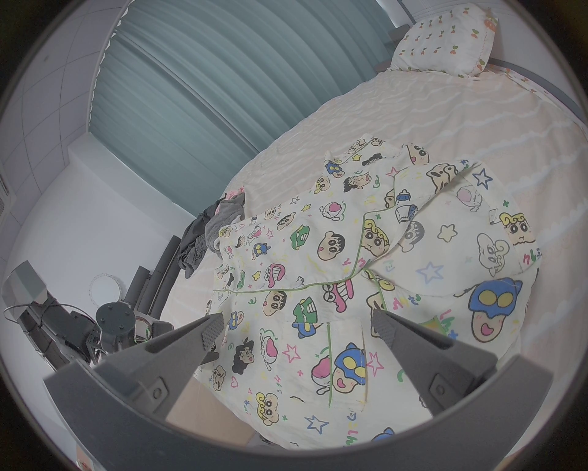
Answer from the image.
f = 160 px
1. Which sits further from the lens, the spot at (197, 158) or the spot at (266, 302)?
The more distant is the spot at (197, 158).
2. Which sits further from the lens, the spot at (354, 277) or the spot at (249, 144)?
The more distant is the spot at (249, 144).
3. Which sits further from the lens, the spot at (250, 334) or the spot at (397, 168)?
The more distant is the spot at (250, 334).
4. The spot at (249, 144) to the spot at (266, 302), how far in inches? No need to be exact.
Straight line: 64 in.
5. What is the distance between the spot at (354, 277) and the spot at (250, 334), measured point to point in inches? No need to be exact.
I get 8 in.
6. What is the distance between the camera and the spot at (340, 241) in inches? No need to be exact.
Its depth is about 9 in.
